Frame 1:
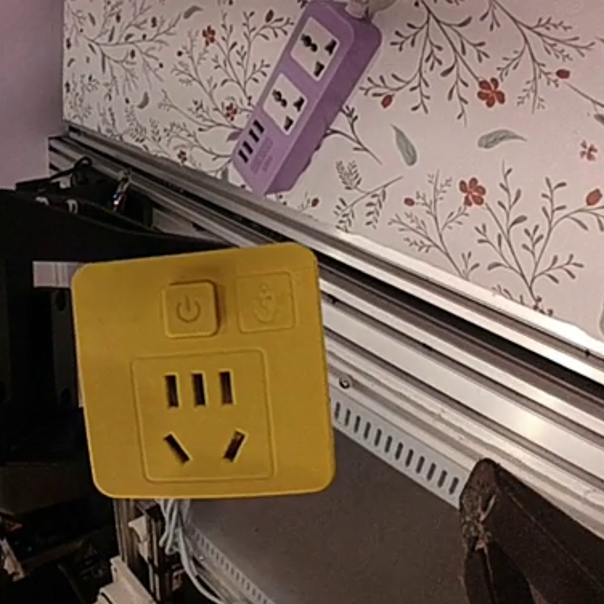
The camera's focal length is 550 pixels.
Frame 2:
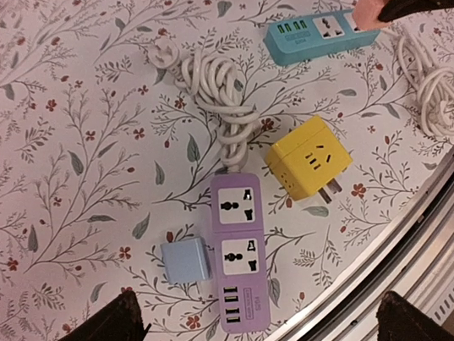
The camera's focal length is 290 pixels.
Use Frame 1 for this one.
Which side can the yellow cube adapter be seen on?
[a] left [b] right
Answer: [a] left
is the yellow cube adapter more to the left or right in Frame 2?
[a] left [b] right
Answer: [b] right
